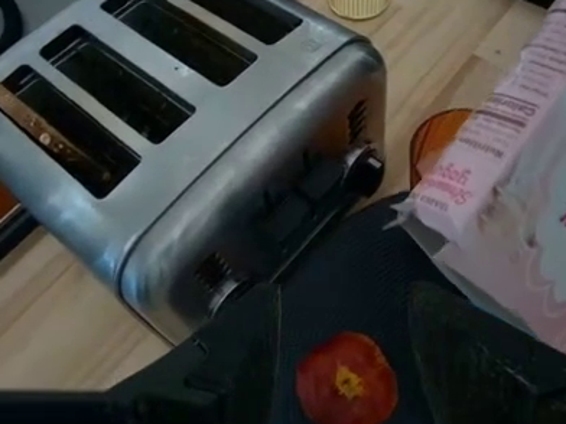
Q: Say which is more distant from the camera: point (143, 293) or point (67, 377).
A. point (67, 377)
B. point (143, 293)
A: A
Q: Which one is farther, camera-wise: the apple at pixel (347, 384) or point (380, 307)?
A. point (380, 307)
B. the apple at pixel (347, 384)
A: A
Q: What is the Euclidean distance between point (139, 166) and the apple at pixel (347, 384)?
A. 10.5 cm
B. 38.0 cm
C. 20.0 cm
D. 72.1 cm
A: C
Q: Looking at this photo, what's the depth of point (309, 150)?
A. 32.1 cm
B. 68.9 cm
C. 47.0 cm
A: A
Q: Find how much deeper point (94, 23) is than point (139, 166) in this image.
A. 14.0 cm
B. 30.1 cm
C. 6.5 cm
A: C
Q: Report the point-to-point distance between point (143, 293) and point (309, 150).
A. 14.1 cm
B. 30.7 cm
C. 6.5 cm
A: A
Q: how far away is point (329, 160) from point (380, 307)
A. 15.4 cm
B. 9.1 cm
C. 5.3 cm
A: A
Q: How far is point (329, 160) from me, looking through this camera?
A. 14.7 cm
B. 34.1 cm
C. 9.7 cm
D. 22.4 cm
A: B
